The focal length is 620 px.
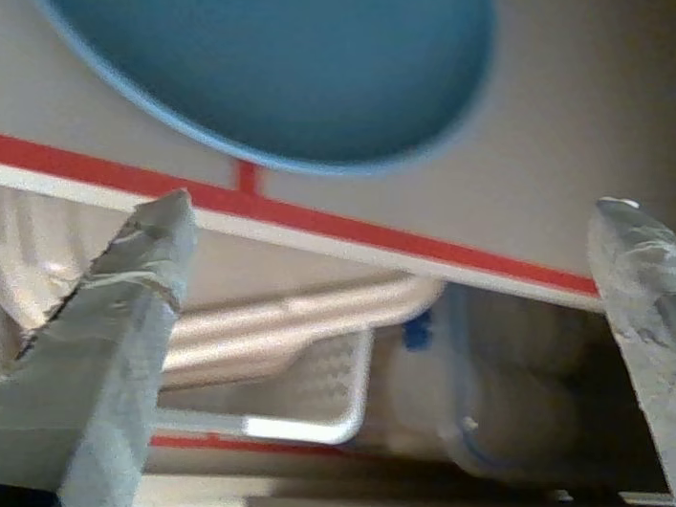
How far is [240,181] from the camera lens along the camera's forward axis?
8.32 inches

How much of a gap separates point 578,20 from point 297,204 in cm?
22.4

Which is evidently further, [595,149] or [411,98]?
[595,149]

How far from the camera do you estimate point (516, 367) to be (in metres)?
0.50

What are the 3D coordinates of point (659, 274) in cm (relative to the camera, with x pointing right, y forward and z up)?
(5.4, 10.3, -0.3)

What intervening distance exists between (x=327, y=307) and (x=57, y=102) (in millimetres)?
176

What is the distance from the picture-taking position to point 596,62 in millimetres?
341

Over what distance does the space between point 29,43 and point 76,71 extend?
15 mm

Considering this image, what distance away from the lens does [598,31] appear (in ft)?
1.15

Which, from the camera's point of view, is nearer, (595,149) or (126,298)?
(126,298)

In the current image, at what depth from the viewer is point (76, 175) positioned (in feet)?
0.60

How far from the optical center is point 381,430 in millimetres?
558

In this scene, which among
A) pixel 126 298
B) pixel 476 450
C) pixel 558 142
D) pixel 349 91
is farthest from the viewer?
pixel 476 450

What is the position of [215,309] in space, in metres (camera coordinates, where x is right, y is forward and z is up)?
(-0.058, 0.297, -0.027)

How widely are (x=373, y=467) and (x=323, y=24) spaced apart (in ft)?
1.56

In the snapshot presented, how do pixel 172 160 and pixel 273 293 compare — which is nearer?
pixel 172 160

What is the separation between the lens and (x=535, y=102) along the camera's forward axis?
0.31 metres

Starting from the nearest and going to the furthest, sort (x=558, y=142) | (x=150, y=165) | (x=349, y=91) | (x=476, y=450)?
1. (x=150, y=165)
2. (x=349, y=91)
3. (x=558, y=142)
4. (x=476, y=450)

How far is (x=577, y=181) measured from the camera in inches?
12.08

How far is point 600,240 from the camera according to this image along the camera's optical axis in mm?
120

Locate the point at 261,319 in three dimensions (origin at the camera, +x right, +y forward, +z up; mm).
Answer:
(-37, 306, -33)

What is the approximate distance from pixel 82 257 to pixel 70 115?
0.10 m

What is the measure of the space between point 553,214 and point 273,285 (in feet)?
0.46
